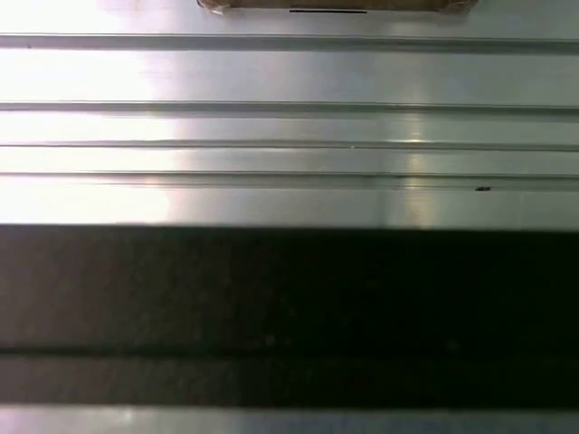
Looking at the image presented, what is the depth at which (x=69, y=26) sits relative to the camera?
20.3 cm

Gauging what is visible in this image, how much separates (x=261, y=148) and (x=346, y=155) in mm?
50

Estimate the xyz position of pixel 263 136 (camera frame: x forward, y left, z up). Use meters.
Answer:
(0.206, 0.014, 0.048)

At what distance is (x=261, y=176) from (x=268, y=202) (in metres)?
0.016

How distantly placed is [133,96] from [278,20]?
0.093 meters

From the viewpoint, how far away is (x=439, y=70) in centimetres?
20.5

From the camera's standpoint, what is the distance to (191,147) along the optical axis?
0.206 meters

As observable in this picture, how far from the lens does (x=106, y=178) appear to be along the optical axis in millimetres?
208

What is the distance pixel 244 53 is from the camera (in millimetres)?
203

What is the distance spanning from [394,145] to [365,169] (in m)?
0.022

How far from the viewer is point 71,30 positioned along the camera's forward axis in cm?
20.3

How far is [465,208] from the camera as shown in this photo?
0.674 ft

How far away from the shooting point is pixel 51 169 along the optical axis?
0.676 feet

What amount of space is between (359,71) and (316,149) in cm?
5.0

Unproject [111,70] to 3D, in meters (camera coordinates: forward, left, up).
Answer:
(0.203, 0.100, 0.086)

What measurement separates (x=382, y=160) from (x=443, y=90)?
5.3cm

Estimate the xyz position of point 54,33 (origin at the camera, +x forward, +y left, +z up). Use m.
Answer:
(0.203, 0.133, 0.107)

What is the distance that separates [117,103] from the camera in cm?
20.3
